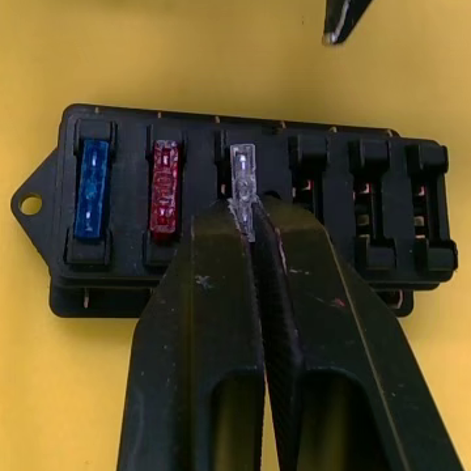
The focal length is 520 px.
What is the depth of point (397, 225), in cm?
12.2
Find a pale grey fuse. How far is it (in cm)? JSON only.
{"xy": [242, 173], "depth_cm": 10.9}
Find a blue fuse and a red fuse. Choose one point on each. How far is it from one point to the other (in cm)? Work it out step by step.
Blue fuse: at (92, 196), depth ≈ 10.7 cm
Red fuse: at (165, 189), depth ≈ 11.1 cm
Offset across the image ≈ 1.5 cm
Depth offset = 11.1 - 10.7 = 0.4 cm
Total distance = √(offset across the image² + depth offset²) = √(1.5² + 0.4²) = 1.6 cm
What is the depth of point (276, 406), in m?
0.07
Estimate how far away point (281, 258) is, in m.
0.07
